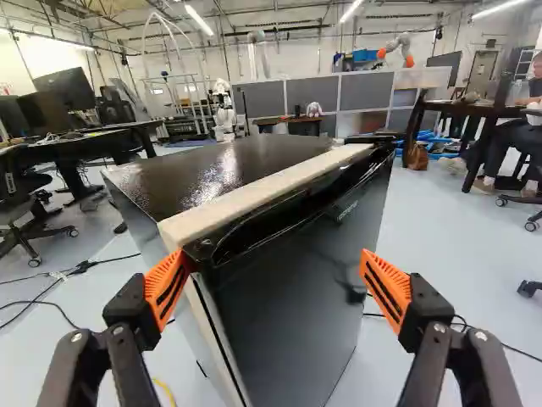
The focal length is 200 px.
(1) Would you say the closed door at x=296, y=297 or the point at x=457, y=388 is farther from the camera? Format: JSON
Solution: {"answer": "point at x=457, y=388"}
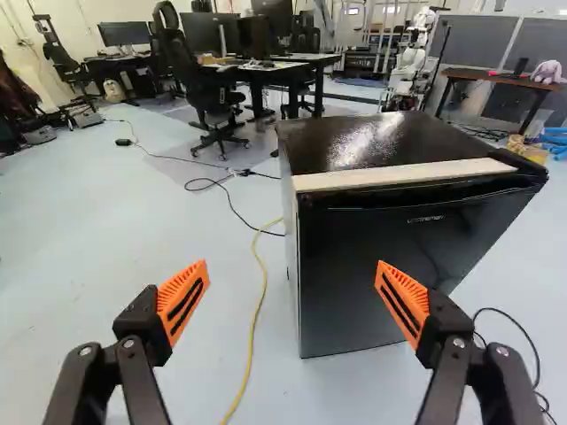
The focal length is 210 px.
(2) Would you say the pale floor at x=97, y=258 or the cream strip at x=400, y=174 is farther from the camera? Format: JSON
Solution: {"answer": "pale floor"}
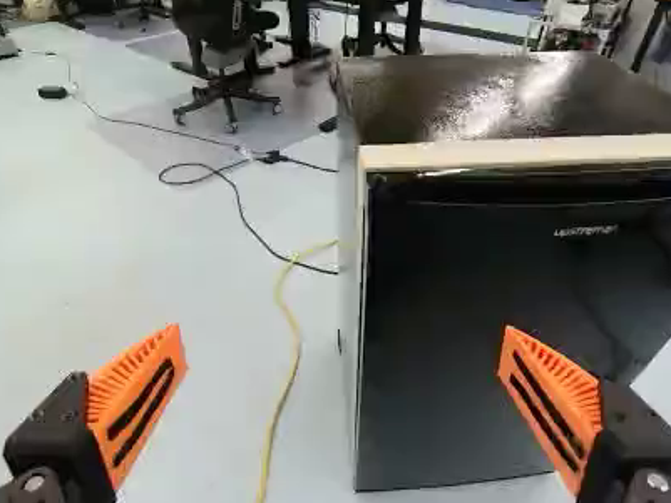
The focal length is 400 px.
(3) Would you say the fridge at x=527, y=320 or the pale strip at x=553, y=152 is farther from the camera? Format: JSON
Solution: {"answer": "fridge"}
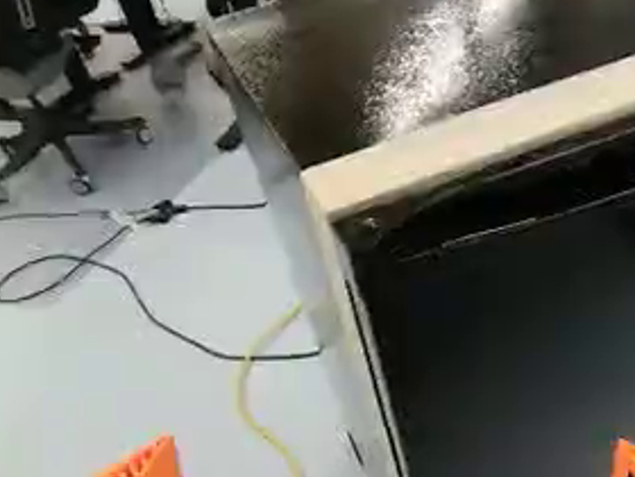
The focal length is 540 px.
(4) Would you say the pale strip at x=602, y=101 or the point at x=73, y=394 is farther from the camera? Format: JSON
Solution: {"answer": "point at x=73, y=394"}
